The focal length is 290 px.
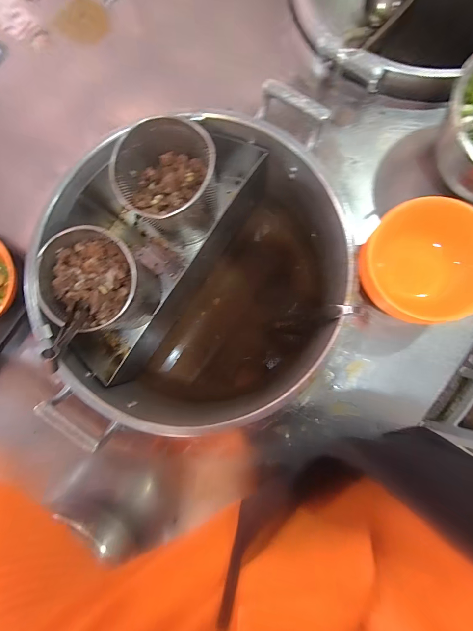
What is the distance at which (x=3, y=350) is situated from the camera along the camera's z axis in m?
0.45

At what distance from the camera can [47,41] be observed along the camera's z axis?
53.5 cm

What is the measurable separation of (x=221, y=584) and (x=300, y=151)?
0.50 m

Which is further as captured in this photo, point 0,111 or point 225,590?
point 0,111

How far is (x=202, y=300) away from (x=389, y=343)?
36.5 centimetres

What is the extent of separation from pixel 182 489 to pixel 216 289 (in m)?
0.38

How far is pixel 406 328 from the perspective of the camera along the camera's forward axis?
17.25 inches

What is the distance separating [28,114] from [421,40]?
3.025 ft

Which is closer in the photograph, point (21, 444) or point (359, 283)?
point (359, 283)

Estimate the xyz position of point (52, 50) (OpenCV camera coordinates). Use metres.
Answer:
(-0.344, -0.496, 0.542)

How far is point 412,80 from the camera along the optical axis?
1.527 feet

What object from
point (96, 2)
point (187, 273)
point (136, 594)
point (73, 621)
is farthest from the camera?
point (96, 2)

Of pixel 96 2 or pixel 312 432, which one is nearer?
pixel 312 432

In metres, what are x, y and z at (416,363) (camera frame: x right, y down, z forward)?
(0.263, 0.070, 0.430)

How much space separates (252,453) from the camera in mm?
428

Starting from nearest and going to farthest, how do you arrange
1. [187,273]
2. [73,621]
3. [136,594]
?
[73,621] < [136,594] < [187,273]

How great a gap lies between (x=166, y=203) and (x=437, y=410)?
1538 millimetres

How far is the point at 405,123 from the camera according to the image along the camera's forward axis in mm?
471

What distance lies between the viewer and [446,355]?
0.43 m

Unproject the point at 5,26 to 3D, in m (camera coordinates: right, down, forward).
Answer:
(-0.437, -0.545, 0.545)

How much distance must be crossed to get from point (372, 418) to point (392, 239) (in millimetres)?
255

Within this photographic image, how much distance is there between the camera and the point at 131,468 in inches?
19.50

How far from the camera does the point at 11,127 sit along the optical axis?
554 millimetres
